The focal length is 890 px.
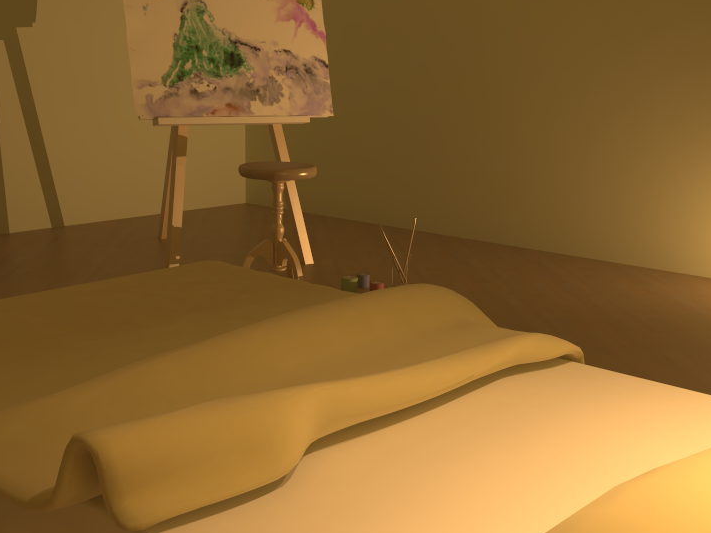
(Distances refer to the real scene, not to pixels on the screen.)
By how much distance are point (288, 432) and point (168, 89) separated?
10.1ft

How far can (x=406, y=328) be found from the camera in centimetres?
188

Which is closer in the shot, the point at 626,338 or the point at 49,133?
the point at 626,338

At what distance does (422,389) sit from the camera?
148 centimetres

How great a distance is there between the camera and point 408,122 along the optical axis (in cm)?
551

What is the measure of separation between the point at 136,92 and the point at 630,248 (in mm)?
2623

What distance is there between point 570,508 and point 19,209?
464 centimetres

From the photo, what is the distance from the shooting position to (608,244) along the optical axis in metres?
4.77

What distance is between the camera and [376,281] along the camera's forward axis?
3.93 m

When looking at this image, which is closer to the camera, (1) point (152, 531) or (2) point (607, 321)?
(1) point (152, 531)

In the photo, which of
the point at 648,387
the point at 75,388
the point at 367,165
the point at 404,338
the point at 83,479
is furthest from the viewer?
the point at 367,165

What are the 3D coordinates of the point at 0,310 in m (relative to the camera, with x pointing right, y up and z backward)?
(-0.79, -0.10, -1.97)

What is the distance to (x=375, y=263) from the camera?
4589 mm

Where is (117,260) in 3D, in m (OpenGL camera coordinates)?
(-1.21, 0.03, -4.51)

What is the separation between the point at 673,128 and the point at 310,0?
192cm

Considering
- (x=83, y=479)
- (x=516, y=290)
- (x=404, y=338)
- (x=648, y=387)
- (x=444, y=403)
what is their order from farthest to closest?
1. (x=516, y=290)
2. (x=404, y=338)
3. (x=648, y=387)
4. (x=444, y=403)
5. (x=83, y=479)

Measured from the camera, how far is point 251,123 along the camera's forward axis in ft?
14.1

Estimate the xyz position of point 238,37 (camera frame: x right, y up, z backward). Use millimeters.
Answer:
(-558, 1092, -4257)

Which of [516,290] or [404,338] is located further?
[516,290]

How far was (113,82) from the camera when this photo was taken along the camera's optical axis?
18.3 feet

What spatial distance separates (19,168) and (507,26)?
2.91 metres

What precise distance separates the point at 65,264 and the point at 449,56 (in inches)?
98.0

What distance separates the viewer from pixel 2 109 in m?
5.04
